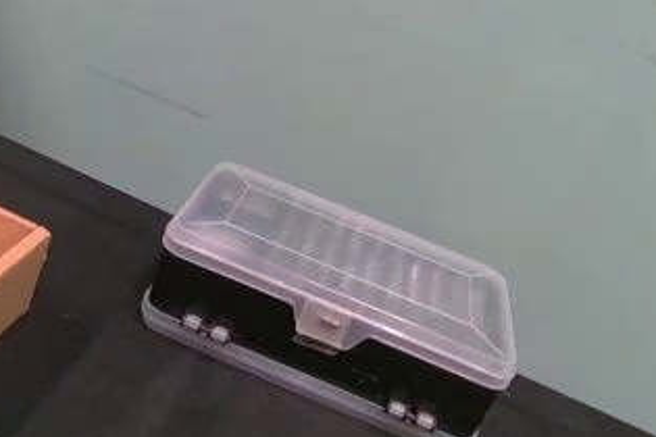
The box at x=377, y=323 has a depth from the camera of 33.3 centimetres.
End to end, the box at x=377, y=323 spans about 15.2 centimetres.
